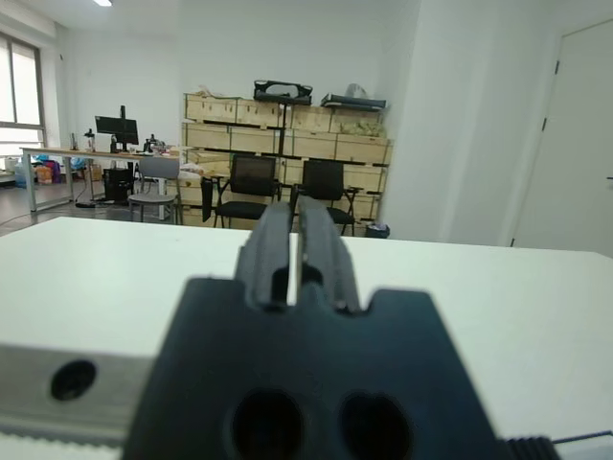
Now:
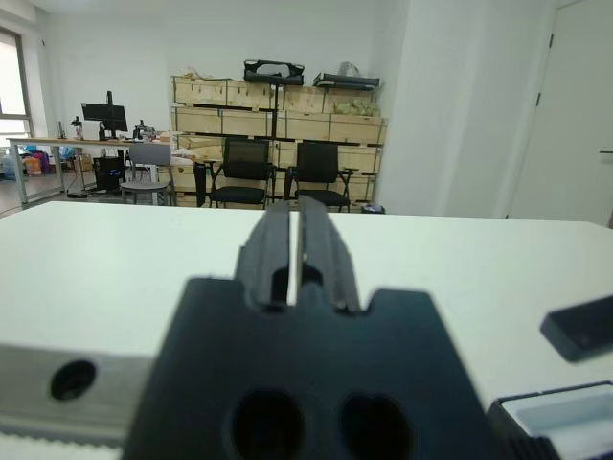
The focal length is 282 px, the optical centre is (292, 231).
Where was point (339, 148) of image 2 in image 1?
[345, 166]
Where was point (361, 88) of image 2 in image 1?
[368, 109]
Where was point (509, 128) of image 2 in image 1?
[514, 152]
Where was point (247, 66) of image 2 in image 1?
[257, 86]
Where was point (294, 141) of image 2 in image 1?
[300, 159]
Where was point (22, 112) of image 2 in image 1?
[37, 122]
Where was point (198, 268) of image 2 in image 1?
hidden
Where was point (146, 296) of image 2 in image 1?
[144, 319]
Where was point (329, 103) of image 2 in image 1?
[335, 122]
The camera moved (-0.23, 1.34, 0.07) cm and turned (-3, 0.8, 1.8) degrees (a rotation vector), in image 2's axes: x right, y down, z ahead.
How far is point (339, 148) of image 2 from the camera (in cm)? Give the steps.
Same point in image 1: (345, 166)
Lens distortion: small
Corrected for the turn = (345, 166) rotated by (3, -0.8, -1.8) degrees = (339, 149)
Disparity in y = 149 - 148 = 1 px, too small to triangulate
Estimated depth ≈ 280.9 cm
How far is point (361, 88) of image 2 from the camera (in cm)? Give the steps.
Same point in image 1: (368, 109)
Lens distortion: small
Corrected for the turn = (368, 109) rotated by (3, -0.8, -1.8) degrees = (361, 89)
Disparity in y = 89 - 88 = 1 px, too small to triangulate
Estimated depth ≈ 281.6 cm
